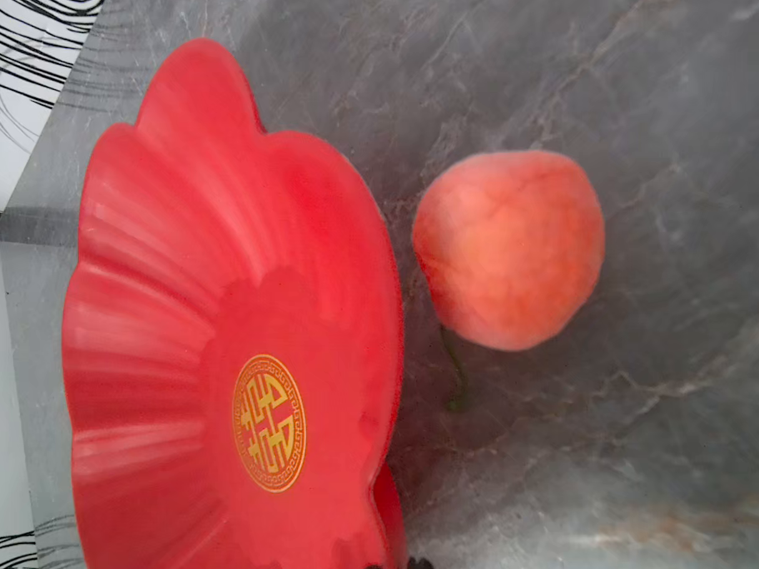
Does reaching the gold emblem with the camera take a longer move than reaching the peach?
yes
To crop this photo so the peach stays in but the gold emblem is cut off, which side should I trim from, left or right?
left
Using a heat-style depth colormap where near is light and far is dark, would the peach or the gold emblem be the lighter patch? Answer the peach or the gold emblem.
the peach
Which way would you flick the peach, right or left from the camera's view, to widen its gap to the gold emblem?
right
